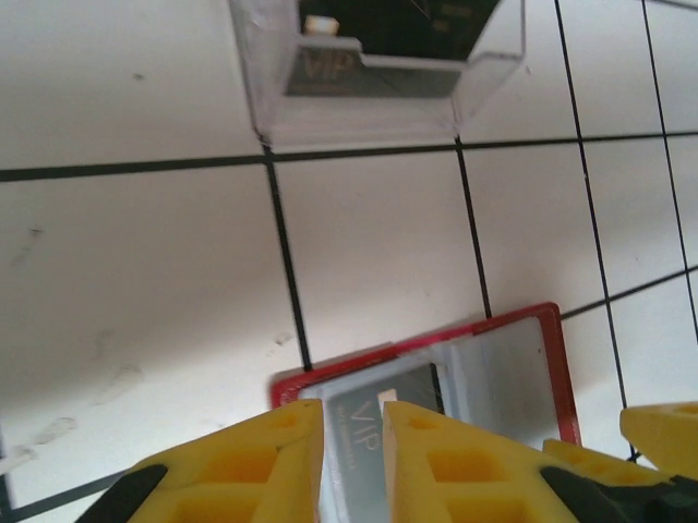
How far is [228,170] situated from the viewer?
161mm

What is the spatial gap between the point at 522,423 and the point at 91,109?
0.746ft

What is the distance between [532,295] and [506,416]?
0.217 feet

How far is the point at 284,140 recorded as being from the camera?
172 mm

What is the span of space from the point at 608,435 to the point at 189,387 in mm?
244

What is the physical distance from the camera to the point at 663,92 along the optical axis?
1.019ft

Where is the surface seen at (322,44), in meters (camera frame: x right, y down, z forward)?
(-0.008, -0.069, 0.134)

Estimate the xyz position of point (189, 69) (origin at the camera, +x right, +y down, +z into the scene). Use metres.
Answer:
(-0.058, -0.071, 0.156)

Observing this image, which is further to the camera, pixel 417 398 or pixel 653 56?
pixel 653 56

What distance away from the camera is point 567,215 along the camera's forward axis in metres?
0.251

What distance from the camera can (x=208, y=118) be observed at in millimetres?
159

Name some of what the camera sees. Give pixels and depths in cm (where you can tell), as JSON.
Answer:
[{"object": "grey VIP credit card", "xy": [406, 387], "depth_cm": 18.1}, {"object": "clear box", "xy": [479, 76]}, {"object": "white tiled counter", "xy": [142, 272], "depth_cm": 14.5}, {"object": "card holder", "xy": [513, 371], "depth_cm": 21.2}]

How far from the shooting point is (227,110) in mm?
162

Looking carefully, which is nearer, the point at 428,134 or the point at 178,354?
the point at 178,354

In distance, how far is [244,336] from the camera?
16.0 centimetres

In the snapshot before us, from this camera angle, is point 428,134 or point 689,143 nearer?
point 428,134

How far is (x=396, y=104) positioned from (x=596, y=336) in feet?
0.597

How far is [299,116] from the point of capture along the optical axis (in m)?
0.175
